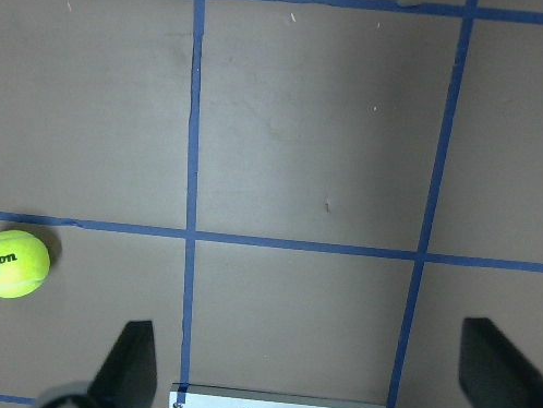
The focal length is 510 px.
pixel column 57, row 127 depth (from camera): 490 millimetres
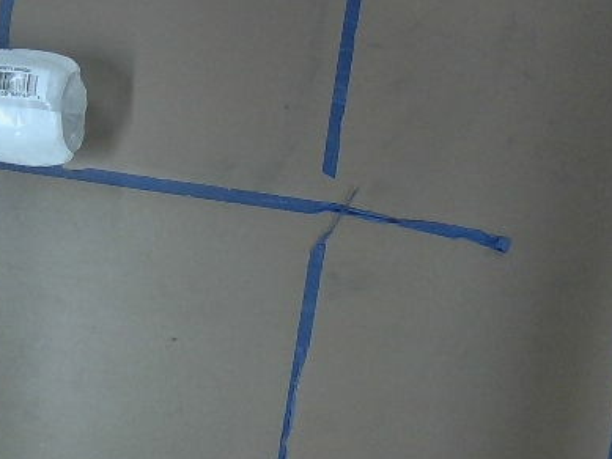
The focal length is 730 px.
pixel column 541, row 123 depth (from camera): 522 millimetres
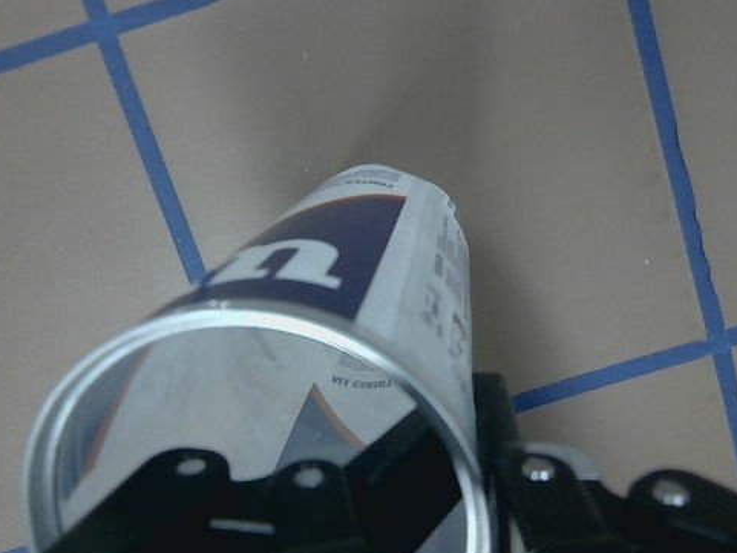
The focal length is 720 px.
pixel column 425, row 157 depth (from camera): 335 millimetres
